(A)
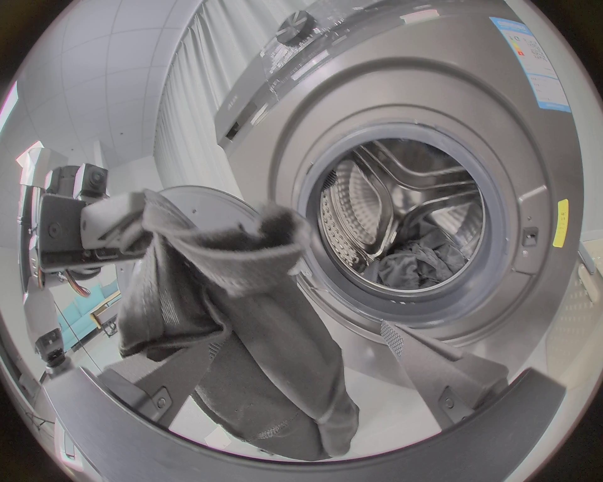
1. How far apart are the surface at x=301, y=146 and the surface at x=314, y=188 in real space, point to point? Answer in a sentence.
The distance separating the surface at x=301, y=146 and the surface at x=314, y=188 is roughly 7.0 cm.
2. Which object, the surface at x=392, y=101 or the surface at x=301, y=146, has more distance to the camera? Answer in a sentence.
In this photo, of the surface at x=392, y=101 and the surface at x=301, y=146, the more distant one is the surface at x=301, y=146.
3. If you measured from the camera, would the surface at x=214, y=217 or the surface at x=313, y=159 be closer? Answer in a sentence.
Of the surface at x=214, y=217 and the surface at x=313, y=159, the lower depth value goes to the surface at x=313, y=159.
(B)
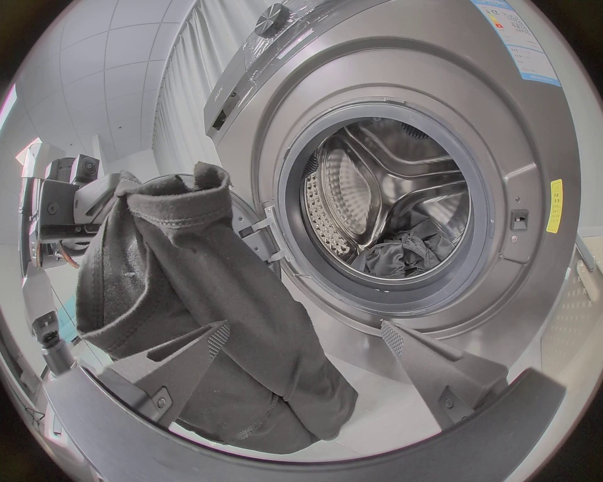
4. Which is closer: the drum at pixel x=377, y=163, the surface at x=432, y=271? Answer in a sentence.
In the comparison between the drum at pixel x=377, y=163 and the surface at x=432, y=271, the closer to the camera is the surface at x=432, y=271.
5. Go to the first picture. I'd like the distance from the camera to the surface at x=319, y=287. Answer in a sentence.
The surface at x=319, y=287 appears at a camera distance of 36.8 cm.
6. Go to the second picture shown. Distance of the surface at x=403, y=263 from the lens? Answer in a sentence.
The surface at x=403, y=263 lies at roughly 33.6 cm from the camera.
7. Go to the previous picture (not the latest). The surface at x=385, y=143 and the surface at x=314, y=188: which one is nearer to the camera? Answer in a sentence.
Comparing how far the surface at x=385, y=143 and the surface at x=314, y=188 are from the camera, the nearer is the surface at x=314, y=188.
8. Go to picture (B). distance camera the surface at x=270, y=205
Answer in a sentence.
Along the camera's viewing axis, the surface at x=270, y=205 is 33.4 cm out.
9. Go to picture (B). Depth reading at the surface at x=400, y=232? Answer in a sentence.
Along the camera's viewing axis, the surface at x=400, y=232 is 47.1 cm out.
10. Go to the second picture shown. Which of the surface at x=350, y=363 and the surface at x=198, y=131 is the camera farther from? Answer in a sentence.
Of the surface at x=350, y=363 and the surface at x=198, y=131, the one farther from the camera is the surface at x=198, y=131.
